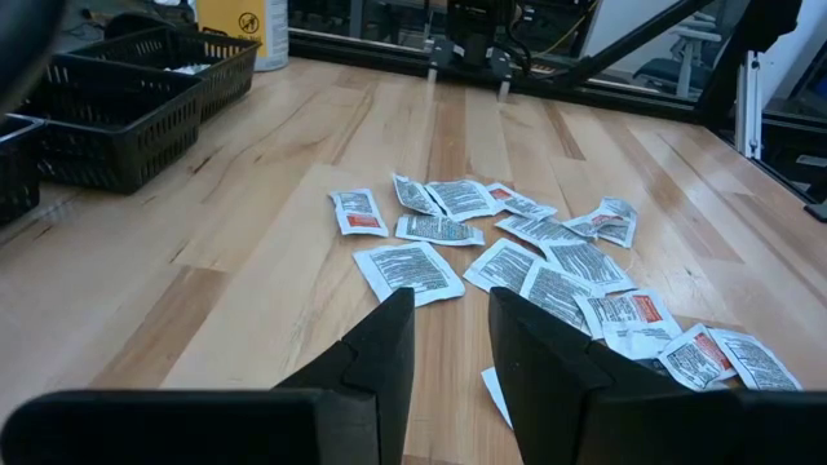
Which direction, right or left, would a camera pan that heads away from the basket at (119,110)?
right
Pulling the basket at (119,110) to centre it in the picture: is the leading edge its left or right side?
right
